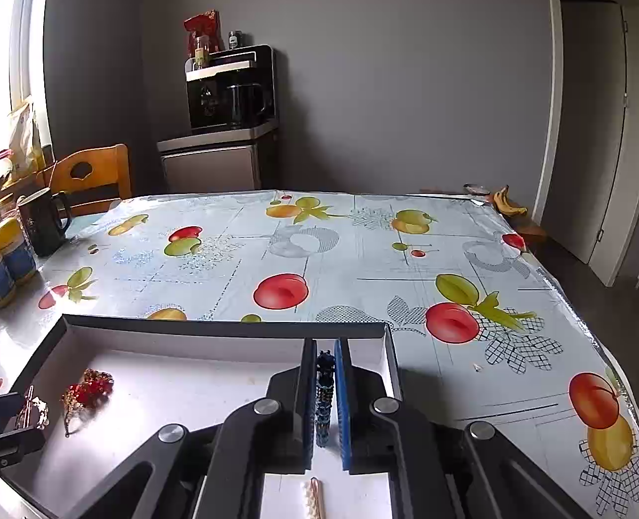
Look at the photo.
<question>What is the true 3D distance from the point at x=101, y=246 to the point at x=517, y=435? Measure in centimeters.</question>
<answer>58.3 centimeters</answer>
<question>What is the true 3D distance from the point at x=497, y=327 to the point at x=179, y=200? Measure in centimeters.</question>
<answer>57.3 centimeters</answer>
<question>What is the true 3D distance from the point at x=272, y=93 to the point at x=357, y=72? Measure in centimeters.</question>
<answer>36.5 centimeters</answer>
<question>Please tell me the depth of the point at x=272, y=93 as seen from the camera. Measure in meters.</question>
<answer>1.151 meters</answer>
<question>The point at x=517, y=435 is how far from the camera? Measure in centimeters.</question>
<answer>14.9 centimeters</answer>
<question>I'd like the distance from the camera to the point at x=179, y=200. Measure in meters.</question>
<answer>0.558 meters</answer>
